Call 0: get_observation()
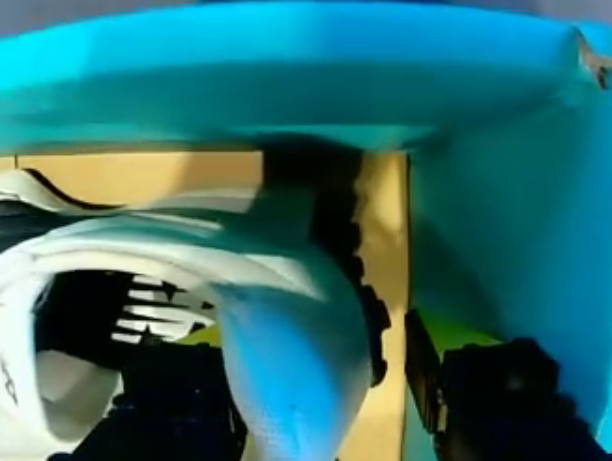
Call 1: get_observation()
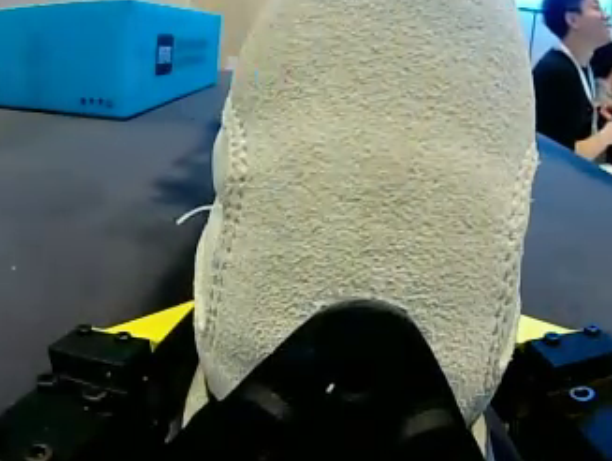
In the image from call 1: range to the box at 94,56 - 38.5cm
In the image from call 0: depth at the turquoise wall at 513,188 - 8.0cm
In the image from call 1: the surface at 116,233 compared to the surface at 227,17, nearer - the surface at 116,233
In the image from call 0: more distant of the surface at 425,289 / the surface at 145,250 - the surface at 425,289
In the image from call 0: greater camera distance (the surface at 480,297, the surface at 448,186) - the surface at 448,186
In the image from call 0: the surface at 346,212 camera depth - 18.0cm
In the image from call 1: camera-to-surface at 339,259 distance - 7.2cm
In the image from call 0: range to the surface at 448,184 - 12.7cm
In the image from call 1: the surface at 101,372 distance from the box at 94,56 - 43.7cm
